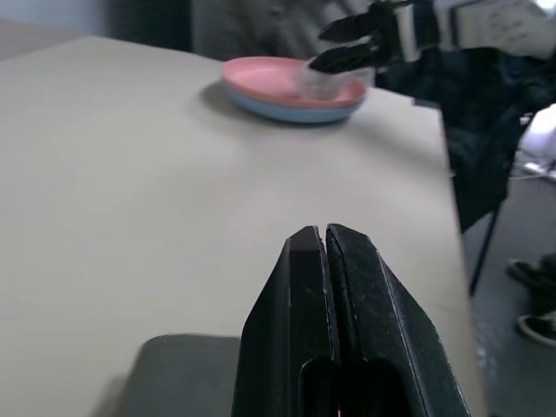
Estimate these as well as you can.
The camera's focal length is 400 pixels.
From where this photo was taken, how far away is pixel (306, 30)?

~825 millimeters

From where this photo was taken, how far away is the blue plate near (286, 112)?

~447 millimeters

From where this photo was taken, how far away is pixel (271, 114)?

~454 millimeters

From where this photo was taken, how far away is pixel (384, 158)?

~415 millimeters

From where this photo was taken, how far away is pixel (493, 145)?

~998 millimeters

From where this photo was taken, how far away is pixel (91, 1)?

~928 millimeters

